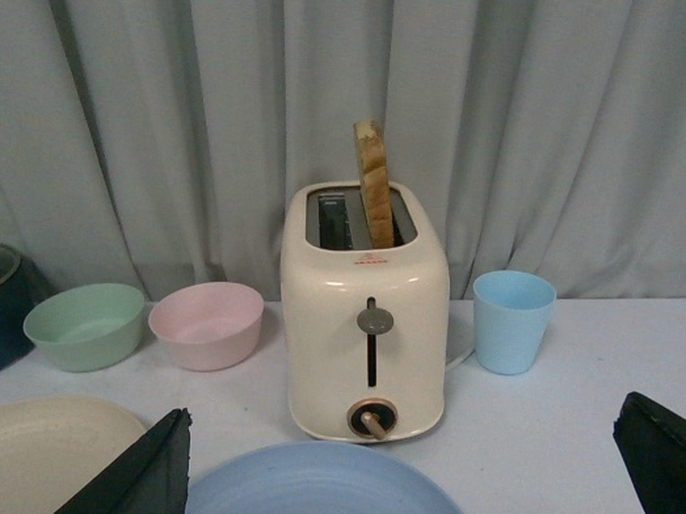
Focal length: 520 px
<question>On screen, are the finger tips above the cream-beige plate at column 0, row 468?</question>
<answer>yes</answer>
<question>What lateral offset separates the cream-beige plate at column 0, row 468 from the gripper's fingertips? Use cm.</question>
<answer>left by 28.3 centimetres</answer>
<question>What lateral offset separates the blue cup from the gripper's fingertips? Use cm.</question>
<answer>right by 13.9 centimetres</answer>
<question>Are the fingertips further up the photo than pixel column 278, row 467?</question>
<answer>yes</answer>
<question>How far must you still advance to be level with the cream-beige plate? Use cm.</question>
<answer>approx. 21.5 centimetres</answer>
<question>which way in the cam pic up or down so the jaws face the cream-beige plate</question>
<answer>down</answer>
